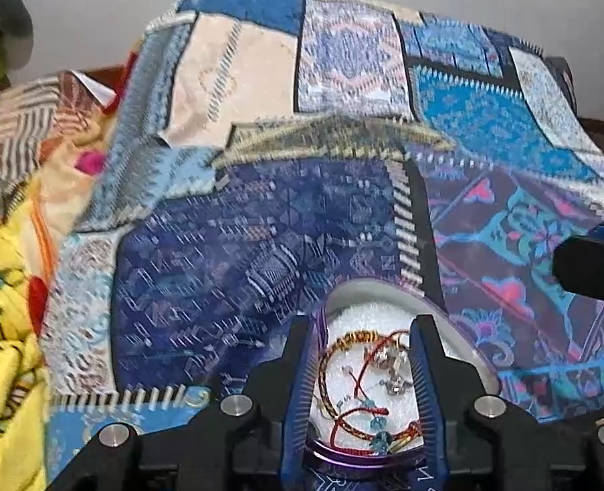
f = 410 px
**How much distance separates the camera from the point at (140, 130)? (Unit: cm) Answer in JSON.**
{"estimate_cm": 44.5}

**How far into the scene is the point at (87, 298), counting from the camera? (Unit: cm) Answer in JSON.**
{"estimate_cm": 25.5}

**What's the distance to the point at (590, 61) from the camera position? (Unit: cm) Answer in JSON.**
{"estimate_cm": 134.6}

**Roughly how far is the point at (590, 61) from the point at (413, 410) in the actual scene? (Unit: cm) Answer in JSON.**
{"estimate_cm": 189.6}

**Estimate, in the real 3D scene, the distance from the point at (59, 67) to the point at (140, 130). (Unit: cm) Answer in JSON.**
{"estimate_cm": 127.4}

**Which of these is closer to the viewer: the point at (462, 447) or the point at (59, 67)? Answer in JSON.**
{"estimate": "point at (462, 447)"}

